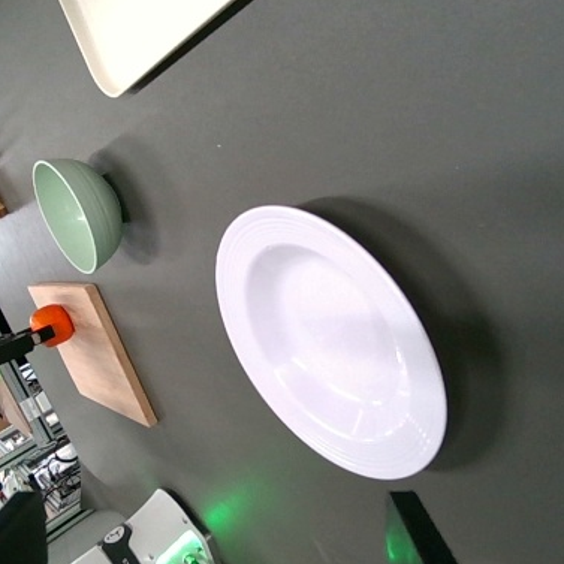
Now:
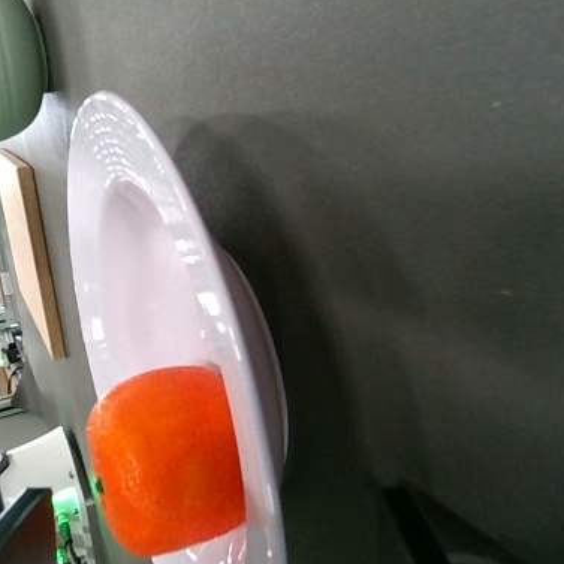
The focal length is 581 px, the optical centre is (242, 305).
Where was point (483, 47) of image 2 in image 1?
[443, 152]
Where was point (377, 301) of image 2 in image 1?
[430, 252]
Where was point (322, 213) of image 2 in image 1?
[390, 226]
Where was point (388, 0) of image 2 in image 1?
[399, 142]
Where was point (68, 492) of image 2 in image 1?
[187, 536]
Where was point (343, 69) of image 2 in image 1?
[385, 168]
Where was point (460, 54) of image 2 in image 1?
[435, 156]
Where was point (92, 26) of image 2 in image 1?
[181, 175]
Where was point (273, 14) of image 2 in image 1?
[339, 153]
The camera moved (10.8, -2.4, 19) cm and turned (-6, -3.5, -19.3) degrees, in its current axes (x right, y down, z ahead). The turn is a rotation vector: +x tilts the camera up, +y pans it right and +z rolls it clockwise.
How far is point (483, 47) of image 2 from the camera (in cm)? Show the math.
In image 1: (443, 152)
Lens distortion: small
With the camera's turn undone = (443, 152) rotated by (6, 3.5, 19.3) degrees = (542, 168)
Parallax in y = 168 − 47 = 121 px
Pixels from centre = 168 − 305 = -137 px
Depth = (focal length × move down − pixels from centre × move ahead) / parallax = (581 × (-2.4) − (-137) × 19) / 121 = (-1394.4 − (-2603)) / 121 = 1208.6 / 121 = 10.0 cm
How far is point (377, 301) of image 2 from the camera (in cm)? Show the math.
In image 1: (430, 252)
Lens distortion: small
With the camera's turn undone = (430, 252) rotated by (6, 3.5, 19.3) degrees = (489, 263)
Parallax in x = 489 − 377 = 112 px
Pixels from centre = 489 − 242 = 247 px
Depth = (focal length × move right − pixels from centre × move ahead) / parallax = (581 × 10.8 − 247 × 19) / 112 = (6274.8 − 4693) / 112 = 1581.8 / 112 = 14.1 cm
